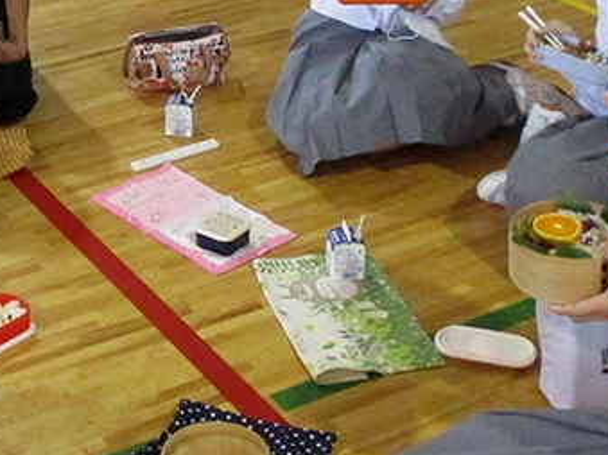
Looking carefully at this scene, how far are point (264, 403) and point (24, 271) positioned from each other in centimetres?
84

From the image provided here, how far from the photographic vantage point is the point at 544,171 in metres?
3.35

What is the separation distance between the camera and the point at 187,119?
4.00 metres

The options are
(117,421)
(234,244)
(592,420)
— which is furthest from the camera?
(234,244)

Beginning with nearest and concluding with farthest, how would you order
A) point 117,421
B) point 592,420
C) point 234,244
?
point 592,420, point 117,421, point 234,244

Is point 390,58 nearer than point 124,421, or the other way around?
point 124,421

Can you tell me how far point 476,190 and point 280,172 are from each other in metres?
0.58

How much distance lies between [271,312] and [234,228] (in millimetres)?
313

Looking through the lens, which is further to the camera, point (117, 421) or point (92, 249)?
point (92, 249)

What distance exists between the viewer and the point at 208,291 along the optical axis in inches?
130

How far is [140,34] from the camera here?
435cm

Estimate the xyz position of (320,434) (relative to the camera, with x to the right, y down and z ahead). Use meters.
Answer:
(0.03, 0.45, 2.81)

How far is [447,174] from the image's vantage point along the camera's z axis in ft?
12.8

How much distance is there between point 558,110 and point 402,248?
24.7 inches

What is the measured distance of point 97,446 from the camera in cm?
277

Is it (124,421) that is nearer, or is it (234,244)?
(124,421)

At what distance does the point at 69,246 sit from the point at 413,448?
130 cm

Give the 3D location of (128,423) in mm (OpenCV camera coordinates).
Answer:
(-394, 439, 2846)

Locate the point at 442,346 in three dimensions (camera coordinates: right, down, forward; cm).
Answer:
(32, 28, 311)

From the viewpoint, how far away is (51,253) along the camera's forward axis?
11.3ft

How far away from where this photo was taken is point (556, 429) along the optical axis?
7.91ft

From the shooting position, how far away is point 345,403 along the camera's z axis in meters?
2.95

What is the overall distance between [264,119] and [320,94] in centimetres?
41
